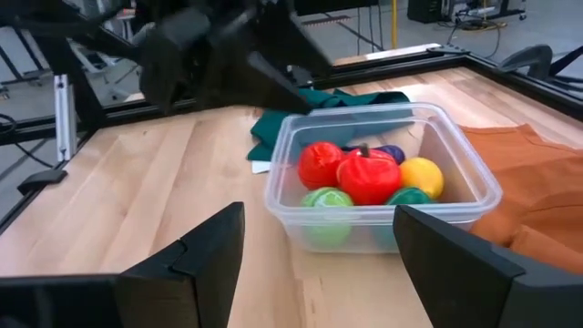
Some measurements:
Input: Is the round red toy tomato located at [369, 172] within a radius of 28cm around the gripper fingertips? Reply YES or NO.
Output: YES
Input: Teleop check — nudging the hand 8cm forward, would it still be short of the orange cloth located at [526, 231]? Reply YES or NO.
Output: NO
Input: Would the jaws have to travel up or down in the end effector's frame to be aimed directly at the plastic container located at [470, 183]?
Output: down
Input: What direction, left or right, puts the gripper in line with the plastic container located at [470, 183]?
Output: right
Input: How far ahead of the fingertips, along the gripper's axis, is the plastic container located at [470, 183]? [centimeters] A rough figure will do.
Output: 12cm
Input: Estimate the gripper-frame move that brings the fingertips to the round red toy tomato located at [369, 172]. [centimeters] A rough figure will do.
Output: 6cm to the right; 4cm down; 14cm forward
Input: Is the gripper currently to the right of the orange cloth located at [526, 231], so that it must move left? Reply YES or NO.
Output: NO
